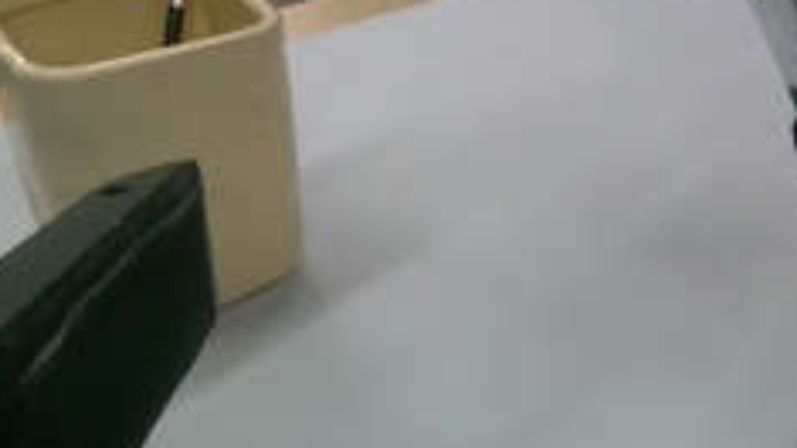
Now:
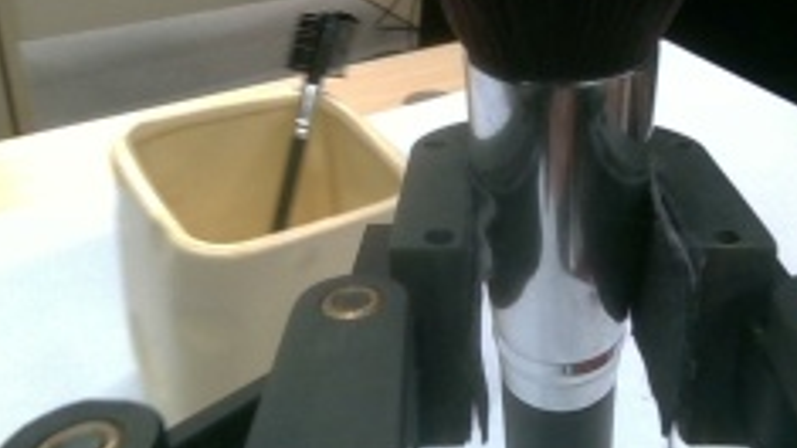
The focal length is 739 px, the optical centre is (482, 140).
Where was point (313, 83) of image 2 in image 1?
out of view
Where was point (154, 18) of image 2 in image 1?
hidden
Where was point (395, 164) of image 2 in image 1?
[255, 8]
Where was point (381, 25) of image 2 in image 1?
hidden
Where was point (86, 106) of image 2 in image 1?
hidden
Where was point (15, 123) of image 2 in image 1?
hidden
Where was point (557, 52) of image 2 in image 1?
moved
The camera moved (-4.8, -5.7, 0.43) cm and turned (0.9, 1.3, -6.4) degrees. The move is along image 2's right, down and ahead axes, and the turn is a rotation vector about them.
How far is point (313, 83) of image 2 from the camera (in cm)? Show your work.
Match in image 1: out of view, so can't triangulate
Depth ≈ 26.8 cm
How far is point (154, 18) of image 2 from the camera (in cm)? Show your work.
Match in image 1: hidden, so can't triangulate
Depth ≈ 152.6 cm
